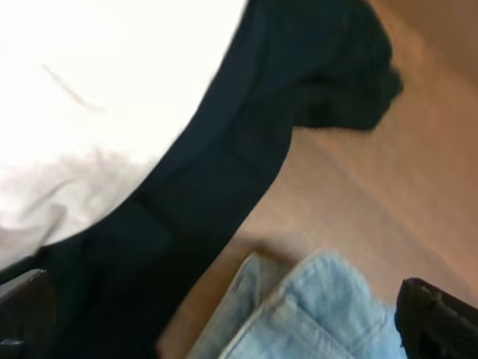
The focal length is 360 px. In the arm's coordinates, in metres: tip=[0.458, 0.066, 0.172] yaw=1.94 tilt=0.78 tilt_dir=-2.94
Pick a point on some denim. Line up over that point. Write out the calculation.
Denim: pixel (299, 315)
Going straight down, the gripper lands at: (187, 283)
Error right in the picture ≈ 0.082 m
Error up in the picture ≈ -0.021 m
Picture right, in the arm's axes = (cos(yaw), sin(yaw)) = (cos(1.94), sin(1.94)) = (-0.361, 0.933)
Picture up, in the arm's axes = (-sin(yaw), cos(yaw)) = (-0.933, -0.361)
Move = error right × picture right + error up × picture up = 0.082 × (-0.361, 0.933) + (-0.021) × (-0.933, -0.361) = (-0.010, 0.084) m
Goal = tip + move = (0.458, 0.066) + (-0.010, 0.084) = (0.448, 0.150) m
Length of the move = √((-0.010)² + 0.084²) = 0.085 m
Lined up before the move (within 0.02 m)? 0.085 ≥ 0.02, so no
